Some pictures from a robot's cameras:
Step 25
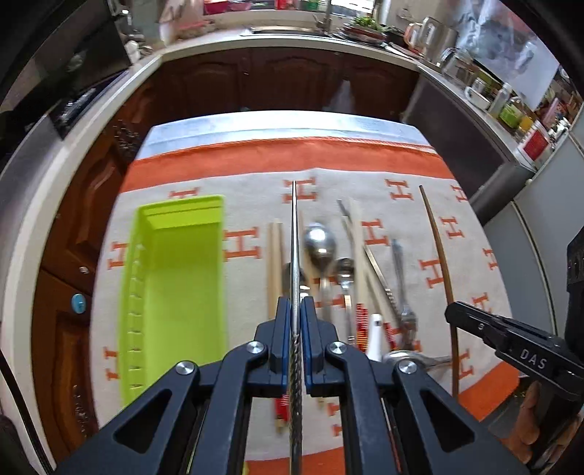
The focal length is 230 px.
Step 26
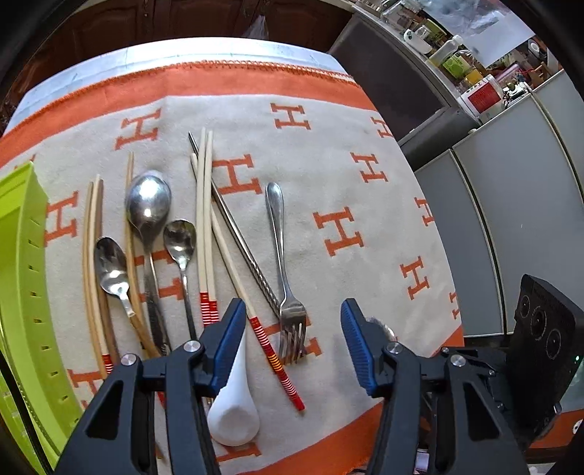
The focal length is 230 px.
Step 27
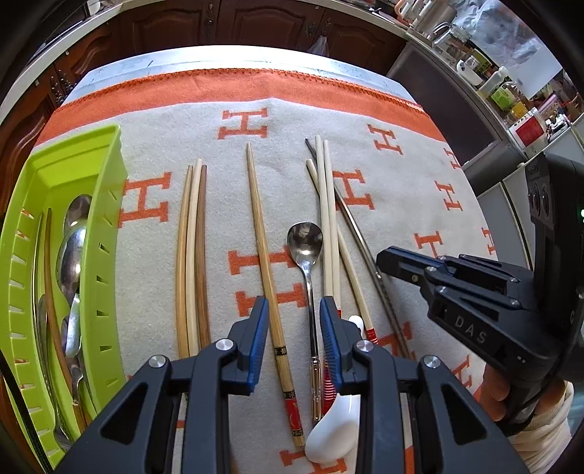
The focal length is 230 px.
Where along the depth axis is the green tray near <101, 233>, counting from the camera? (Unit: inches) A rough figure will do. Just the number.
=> 4
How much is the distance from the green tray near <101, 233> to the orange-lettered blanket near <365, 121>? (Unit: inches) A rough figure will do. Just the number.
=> 12
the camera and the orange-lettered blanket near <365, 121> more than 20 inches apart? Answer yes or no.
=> No
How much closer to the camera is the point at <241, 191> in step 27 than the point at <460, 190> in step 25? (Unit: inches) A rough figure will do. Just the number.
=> 7
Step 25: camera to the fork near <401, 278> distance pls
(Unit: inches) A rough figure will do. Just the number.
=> 10
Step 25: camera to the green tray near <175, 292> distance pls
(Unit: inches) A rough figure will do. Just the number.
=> 9
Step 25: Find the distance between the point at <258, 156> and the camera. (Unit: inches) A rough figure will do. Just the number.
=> 13
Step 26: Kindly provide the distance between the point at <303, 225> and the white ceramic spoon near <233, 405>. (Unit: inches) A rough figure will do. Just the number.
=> 6
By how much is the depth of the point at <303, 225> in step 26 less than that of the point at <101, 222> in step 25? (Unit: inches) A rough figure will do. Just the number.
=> 7
